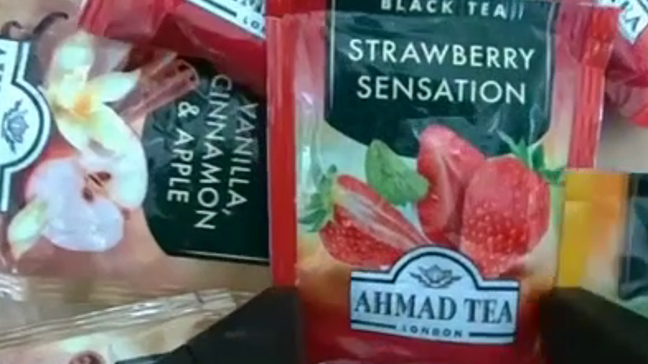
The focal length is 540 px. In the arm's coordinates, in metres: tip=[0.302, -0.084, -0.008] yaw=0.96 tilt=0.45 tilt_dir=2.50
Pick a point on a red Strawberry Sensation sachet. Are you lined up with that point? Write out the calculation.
Red Strawberry Sensation sachet: pixel (442, 155)
Where the gripper would land: (422, 297)
Offset right in the image ≈ 0.001 m
Offset up in the image ≈ 0.025 m
Image right, in the arm's axes = (cos(yaw), sin(yaw)) = (cos(0.96), sin(0.96)) = (0.574, 0.819)
Image up, in the arm's axes = (-sin(yaw), cos(yaw)) = (-0.819, 0.574)
Move = offset right · image right + offset up · image up = 0.001 · (0.574, 0.819) + 0.025 · (-0.819, 0.574) = (-0.020, 0.015) m
New position = tip + move = (0.302, -0.084) + (-0.020, 0.015) = (0.282, -0.069) m
Length of the move = √((-0.020)² + 0.015²) = 0.025 m
Lined up (within 0.02 m)? 0.025 ≥ 0.02, so no
